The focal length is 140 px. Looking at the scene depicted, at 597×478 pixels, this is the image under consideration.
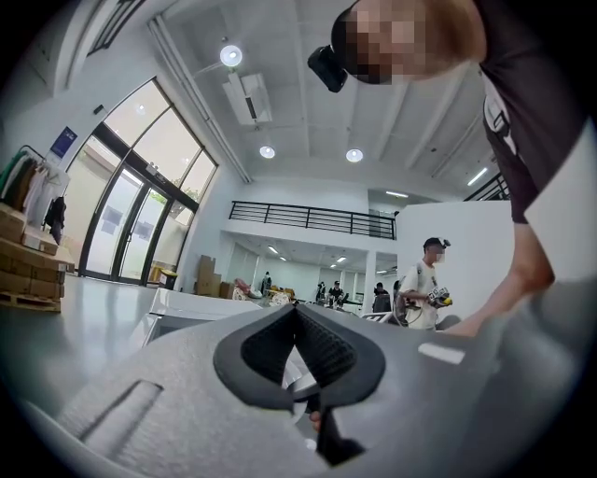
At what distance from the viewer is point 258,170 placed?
5103mm

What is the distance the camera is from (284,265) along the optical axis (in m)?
6.062

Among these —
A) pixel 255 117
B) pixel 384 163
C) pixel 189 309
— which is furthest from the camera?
pixel 384 163

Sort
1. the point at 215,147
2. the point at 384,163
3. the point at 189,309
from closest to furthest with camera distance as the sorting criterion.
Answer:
1. the point at 189,309
2. the point at 215,147
3. the point at 384,163

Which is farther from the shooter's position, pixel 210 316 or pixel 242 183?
pixel 242 183

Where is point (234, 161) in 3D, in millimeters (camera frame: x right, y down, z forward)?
(-2158, -2608, 4279)

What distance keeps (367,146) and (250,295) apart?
22.704 ft

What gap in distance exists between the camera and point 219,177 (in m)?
4.046

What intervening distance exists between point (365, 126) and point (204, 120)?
4.636 m

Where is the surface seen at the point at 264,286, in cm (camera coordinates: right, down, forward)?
(-140.1, 205.8, 572.9)

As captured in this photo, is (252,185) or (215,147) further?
(252,185)

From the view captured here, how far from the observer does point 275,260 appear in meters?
6.177

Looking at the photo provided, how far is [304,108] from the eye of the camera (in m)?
3.083

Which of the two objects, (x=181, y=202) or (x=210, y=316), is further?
(x=181, y=202)

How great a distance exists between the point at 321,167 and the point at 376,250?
3460 millimetres

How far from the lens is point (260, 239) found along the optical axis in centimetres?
468.5

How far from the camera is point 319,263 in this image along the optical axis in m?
5.859

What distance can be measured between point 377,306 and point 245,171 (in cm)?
594.8

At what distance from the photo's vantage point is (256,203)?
4736 mm

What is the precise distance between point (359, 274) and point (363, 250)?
2066 mm

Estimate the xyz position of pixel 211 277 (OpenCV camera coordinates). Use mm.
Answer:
(-2697, 1255, 3936)

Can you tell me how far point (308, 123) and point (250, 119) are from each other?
171.3 centimetres

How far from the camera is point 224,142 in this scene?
3506 mm
